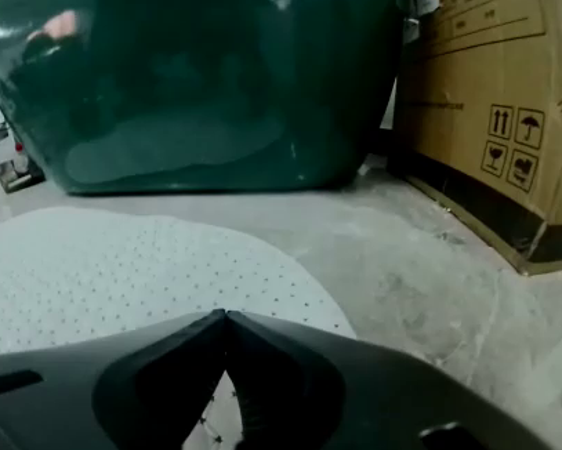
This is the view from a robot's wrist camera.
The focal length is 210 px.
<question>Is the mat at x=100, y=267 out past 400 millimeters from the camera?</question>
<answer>no</answer>
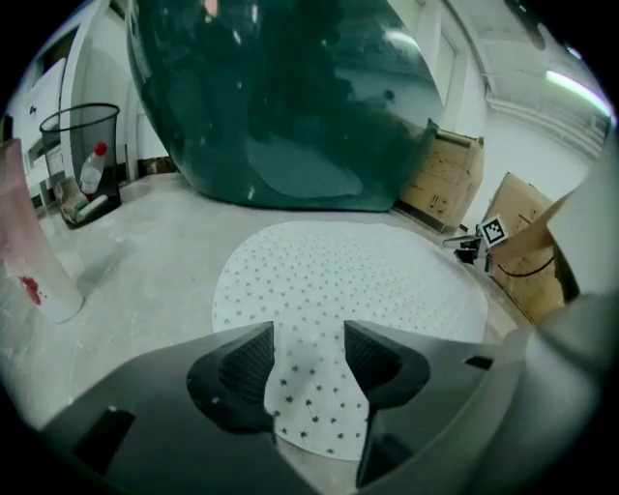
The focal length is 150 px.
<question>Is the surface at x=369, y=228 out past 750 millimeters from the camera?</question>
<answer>no</answer>
